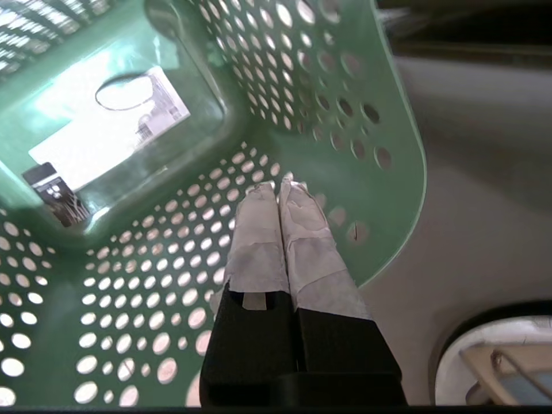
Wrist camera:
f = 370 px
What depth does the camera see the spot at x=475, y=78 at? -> Seen from the camera, the spot at x=475, y=78 lies at a depth of 24.3 centimetres.
